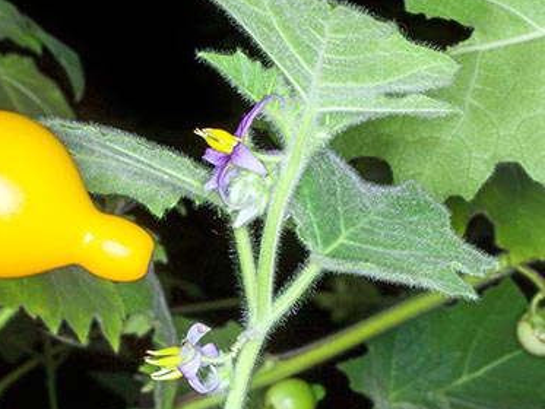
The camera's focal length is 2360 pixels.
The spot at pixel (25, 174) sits 537 mm from the camera.
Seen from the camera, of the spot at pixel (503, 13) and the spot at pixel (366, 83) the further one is the spot at pixel (503, 13).
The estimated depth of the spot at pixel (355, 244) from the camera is 536 mm.
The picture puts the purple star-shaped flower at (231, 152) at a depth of 532 mm.
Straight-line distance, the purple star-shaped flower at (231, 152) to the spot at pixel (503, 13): 205 mm.
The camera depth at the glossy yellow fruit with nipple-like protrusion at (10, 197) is 534 mm.
